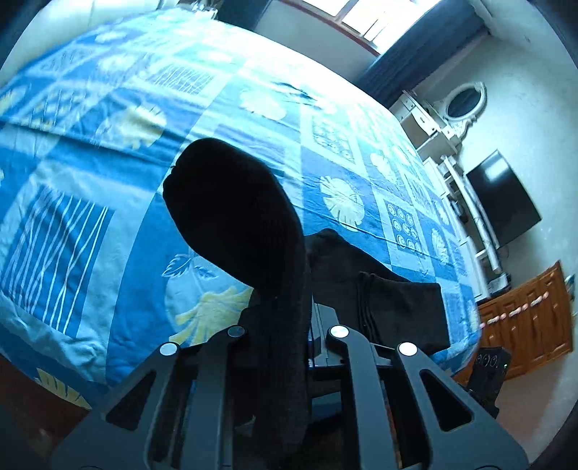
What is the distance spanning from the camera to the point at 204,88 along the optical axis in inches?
16.59

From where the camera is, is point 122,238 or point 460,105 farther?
point 460,105

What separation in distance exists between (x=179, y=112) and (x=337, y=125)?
19.64 inches

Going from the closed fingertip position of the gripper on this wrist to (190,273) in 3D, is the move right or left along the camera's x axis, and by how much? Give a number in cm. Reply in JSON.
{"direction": "left", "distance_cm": 11.0}

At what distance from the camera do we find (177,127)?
0.32 m

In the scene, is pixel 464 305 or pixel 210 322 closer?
pixel 210 322

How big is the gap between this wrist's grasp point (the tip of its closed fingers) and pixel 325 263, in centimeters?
21.6

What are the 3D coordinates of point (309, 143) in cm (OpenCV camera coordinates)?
(5.0, -21.5, 50.3)

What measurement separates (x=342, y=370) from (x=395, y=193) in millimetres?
657

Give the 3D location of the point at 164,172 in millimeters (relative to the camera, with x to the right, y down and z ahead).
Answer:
(-176, -86, 273)

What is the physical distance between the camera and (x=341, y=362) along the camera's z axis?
0.220 feet

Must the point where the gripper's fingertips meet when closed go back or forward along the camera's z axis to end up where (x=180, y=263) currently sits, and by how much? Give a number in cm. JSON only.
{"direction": "forward", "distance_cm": 9.9}

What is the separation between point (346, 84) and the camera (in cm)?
118.7

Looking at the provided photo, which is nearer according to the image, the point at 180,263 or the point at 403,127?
the point at 180,263

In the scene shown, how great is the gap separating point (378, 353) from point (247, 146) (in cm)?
39.1

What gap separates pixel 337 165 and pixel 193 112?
1.153 ft

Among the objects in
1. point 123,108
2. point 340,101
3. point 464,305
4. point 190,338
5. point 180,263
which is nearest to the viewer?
point 190,338

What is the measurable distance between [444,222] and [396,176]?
35.5 cm

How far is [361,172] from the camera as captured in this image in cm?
56.5

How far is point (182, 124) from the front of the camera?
33.3 cm

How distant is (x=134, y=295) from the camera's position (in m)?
0.18

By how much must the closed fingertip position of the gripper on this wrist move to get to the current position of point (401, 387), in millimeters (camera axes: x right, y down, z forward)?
(36, 14, -79)

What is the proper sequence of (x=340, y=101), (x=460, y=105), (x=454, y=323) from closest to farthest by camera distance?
(x=454, y=323), (x=340, y=101), (x=460, y=105)

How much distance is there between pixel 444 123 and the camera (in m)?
1.98

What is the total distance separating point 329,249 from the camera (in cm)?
35.5

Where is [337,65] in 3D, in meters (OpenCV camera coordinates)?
(0.646, -2.214, 2.270)

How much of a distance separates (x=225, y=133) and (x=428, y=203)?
80.6 cm
